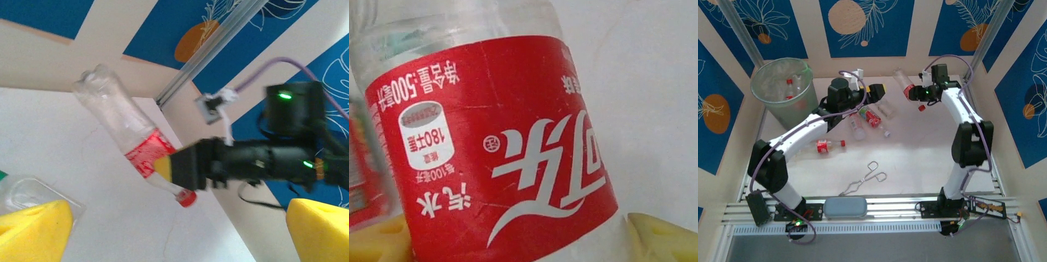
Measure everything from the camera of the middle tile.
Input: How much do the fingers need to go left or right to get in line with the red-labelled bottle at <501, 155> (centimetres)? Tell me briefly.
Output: For the red-labelled bottle at <501, 155>: 0.6 cm to the left.
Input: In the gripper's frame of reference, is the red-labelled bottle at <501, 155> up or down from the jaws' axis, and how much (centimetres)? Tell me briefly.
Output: Offset is 3.5 cm up.
